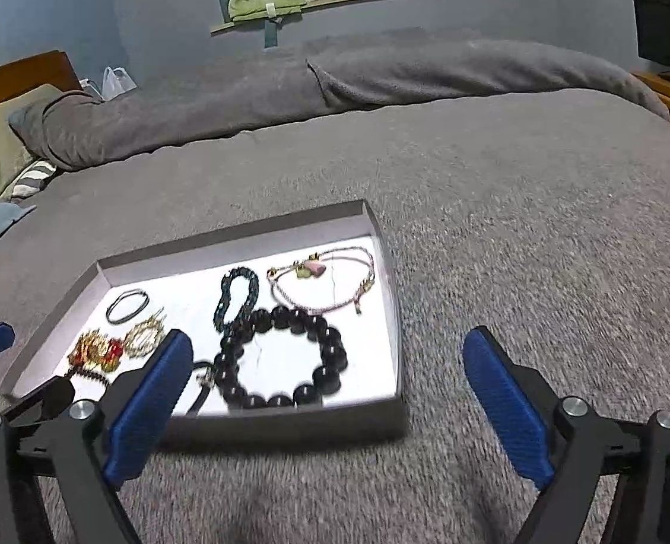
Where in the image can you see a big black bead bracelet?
(231, 366)

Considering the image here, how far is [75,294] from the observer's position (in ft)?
0.968

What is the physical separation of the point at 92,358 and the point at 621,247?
0.429 meters

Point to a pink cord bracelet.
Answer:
[323,289]

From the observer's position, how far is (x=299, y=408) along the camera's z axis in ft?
0.481

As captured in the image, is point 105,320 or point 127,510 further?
point 105,320

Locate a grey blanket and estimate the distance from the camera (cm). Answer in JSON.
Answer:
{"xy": [536, 215], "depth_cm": 28.3}

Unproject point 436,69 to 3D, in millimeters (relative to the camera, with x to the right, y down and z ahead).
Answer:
(212, -409, 644)

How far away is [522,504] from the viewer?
0.124 metres

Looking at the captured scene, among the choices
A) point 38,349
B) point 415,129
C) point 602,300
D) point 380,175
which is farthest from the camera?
point 415,129

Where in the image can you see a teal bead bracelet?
(234, 301)

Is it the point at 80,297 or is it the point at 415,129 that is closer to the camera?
the point at 80,297

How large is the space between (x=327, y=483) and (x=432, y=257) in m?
0.182

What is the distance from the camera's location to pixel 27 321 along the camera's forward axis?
1.052ft

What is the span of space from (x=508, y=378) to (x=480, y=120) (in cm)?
53.8

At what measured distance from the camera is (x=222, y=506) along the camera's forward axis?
142 mm

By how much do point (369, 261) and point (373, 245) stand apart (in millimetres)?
22

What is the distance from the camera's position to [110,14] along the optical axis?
63.55 inches

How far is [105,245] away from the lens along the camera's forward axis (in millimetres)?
437

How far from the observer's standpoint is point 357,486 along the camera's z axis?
144mm

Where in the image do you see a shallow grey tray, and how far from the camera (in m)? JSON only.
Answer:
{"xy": [388, 274], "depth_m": 0.221}

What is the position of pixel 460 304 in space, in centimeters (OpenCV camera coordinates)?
(8.1, 2.2, 22.5)
